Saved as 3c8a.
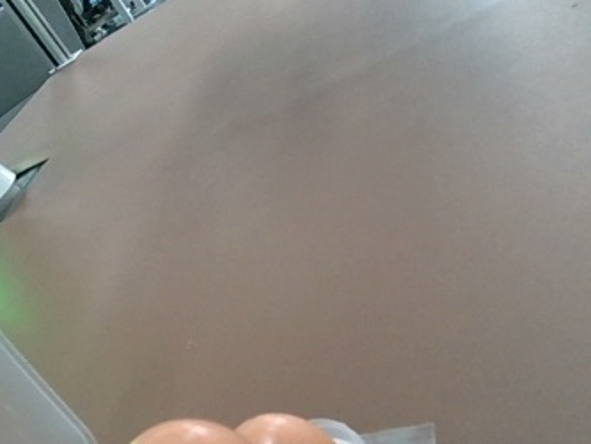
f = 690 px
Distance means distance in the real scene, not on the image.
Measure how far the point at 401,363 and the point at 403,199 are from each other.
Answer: 0.114 metres
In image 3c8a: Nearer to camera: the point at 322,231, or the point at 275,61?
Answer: The point at 322,231
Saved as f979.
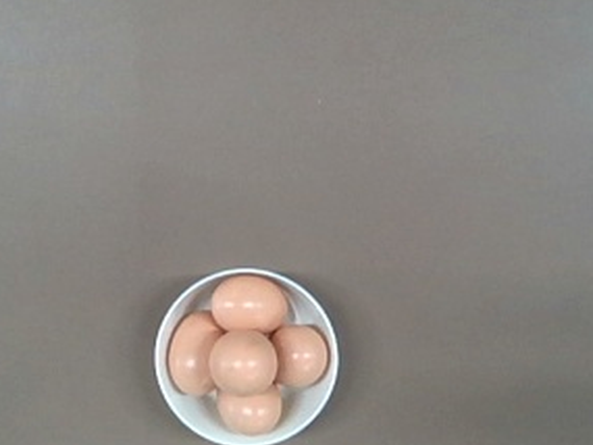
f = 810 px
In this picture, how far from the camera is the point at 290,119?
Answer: 0.556 metres
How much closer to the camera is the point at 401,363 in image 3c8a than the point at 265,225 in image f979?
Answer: 0.290 metres
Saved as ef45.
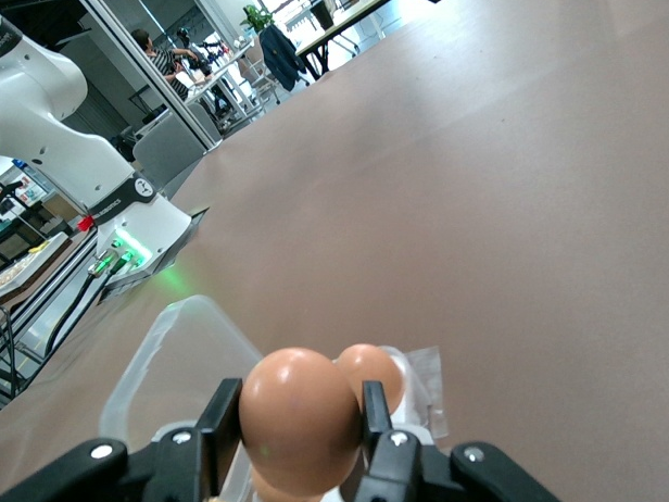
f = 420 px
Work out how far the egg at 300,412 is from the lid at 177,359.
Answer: 0.119 metres
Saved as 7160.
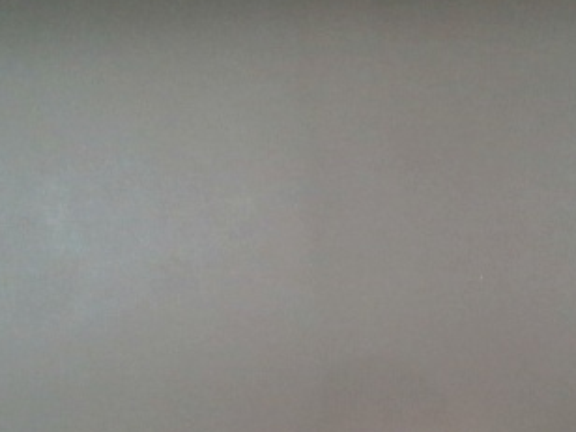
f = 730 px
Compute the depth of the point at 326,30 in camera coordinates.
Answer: 0.562 metres
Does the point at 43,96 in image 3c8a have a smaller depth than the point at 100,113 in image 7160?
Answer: No
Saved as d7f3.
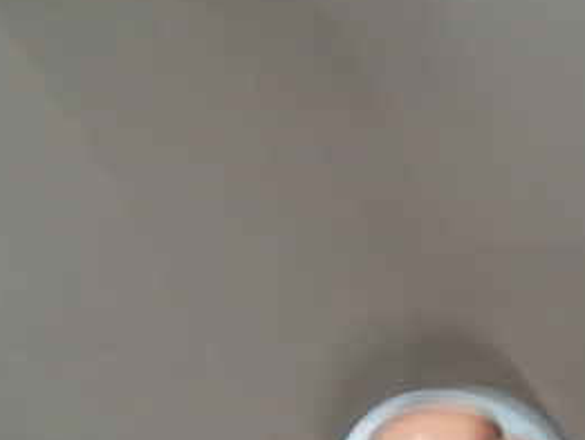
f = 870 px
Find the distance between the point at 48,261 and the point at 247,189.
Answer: 0.152 metres
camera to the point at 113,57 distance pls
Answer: 0.484 metres
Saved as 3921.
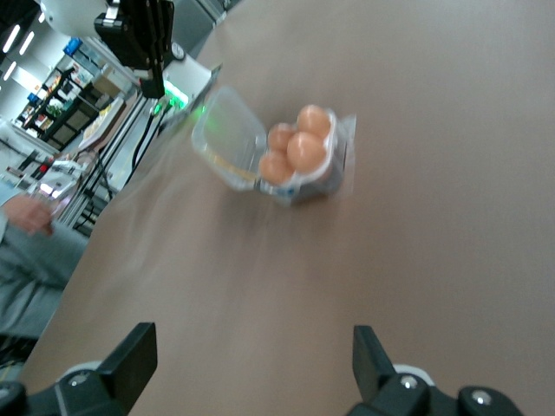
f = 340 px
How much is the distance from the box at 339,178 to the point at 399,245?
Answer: 0.115 metres
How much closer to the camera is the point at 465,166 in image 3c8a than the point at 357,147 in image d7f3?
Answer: 0.060 metres
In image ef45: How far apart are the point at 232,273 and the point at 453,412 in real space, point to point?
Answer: 0.392 metres
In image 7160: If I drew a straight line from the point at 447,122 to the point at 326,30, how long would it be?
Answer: 0.114 metres
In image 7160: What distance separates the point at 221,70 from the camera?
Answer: 0.575 metres
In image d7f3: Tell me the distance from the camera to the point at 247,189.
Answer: 0.453 metres
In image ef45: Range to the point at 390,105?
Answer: 0.721 metres
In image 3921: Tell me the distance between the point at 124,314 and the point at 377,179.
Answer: 0.438 metres
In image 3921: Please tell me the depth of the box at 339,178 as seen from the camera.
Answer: 0.373 metres
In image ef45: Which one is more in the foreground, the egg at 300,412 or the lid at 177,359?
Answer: The egg
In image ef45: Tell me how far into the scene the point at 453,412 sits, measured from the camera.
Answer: 0.253 metres
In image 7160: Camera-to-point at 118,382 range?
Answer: 0.570 metres
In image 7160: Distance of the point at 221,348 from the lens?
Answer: 0.557 metres
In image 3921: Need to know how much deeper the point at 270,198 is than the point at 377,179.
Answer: 0.103 metres
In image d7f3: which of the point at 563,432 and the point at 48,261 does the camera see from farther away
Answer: The point at 48,261
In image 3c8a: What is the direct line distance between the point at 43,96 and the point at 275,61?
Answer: 0.676 metres
